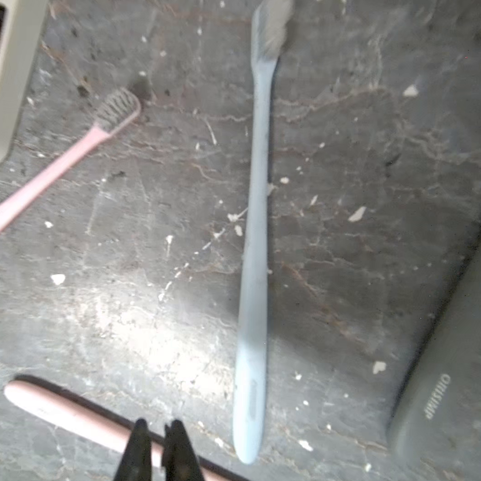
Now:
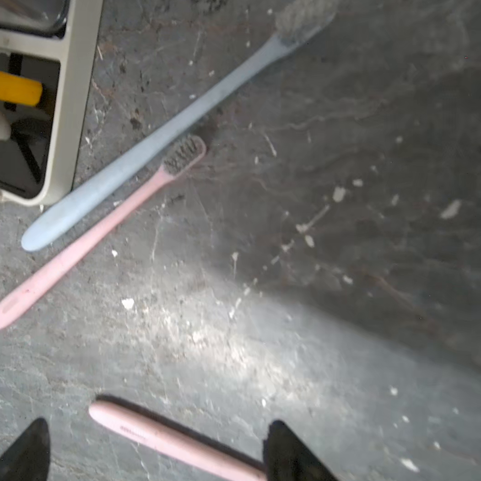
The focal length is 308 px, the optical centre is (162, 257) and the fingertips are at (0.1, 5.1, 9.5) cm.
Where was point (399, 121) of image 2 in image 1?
[323, 128]
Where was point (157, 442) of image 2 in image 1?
[75, 425]
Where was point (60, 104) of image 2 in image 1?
[3, 54]
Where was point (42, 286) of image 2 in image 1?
out of view
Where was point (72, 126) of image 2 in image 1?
[15, 81]
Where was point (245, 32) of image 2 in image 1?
[198, 19]
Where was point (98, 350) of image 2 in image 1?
[21, 326]
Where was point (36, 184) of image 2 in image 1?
out of view
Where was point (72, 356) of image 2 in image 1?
out of view
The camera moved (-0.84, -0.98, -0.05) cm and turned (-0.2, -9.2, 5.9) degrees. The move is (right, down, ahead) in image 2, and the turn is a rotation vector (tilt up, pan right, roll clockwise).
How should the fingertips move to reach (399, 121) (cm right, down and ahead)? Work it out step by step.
Same point in image 1: (323, 128)
Lens distortion: small
Corrected for the turn = (323, 128) rotated by (0.2, 9.2, -5.9) degrees = (376, 93)
Shift in y = 93 - 121 = -28 px
Pixels from centre = 93 - 257 = -164 px
Depth = (focal length * move down - pixels from centre * move ahead) / shift = (308 * (-0.98) - (-164) * (-0.05)) / (-28) = (-301.84 - 8.2) / (-28) = -310.04 / (-28) = 11.1 cm
Right of the camera: about 8.6 cm
Down from the camera: about -4.6 cm
From the fingertips = (right, down, depth) - fingertips = (8.6, -4.6, 11.1) - (0.1, 5.1, 9.5) = (8.5, -9.7, 1.6) cm
Would closing now pinch that exact spot? no
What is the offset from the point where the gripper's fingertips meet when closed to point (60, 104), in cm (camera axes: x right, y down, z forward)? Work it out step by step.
Same point in image 1: (3, 54)
Lens distortion: small, but non-square pixels can throw off triangulation
Depth by eye: about 14.8 cm
Right of the camera: about -4.9 cm
Down from the camera: about -6.9 cm
From the fingertips = (right, down, depth) - fingertips = (-4.9, -6.9, 14.8) - (0.1, 5.1, 9.5) = (-5.0, -12.0, 5.3) cm
Would closing now pinch that exact spot? no
